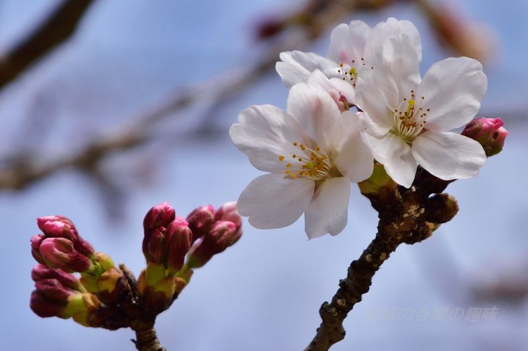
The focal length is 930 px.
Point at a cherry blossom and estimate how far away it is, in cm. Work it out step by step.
Pixel: (301, 162)
Endpoints: (304, 84), (307, 234)
Apparent span = sqrt((307 - 304)**2 + (234 - 84)**2) = 150 px
Real span ~ 3.2 cm
Depth = focal length * real span / apparent span = 930 * 3.2 / 150 = 19.8 cm
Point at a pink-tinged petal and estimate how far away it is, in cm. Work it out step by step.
Pixel: (267, 136)
Endpoints: (236, 123), (296, 150)
Apparent span = sqrt((296 - 236)**2 + (150 - 123)**2) = 66 px
Real span ~ 1.4 cm
Depth = focal length * real span / apparent span = 930 * 1.4 / 66 = 19.7 cm
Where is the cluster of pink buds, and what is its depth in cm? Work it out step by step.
Pixel: (120, 285)
Endpoints: (31, 295), (240, 232)
Apparent span = sqrt((240 - 31)**2 + (295 - 232)**2) = 218 px
Real span ~ 4.9 cm
Depth = focal length * real span / apparent span = 930 * 4.9 / 218 = 20.9 cm
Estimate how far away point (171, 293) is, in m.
0.209
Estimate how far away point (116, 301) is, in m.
0.209
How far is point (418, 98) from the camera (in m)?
0.204
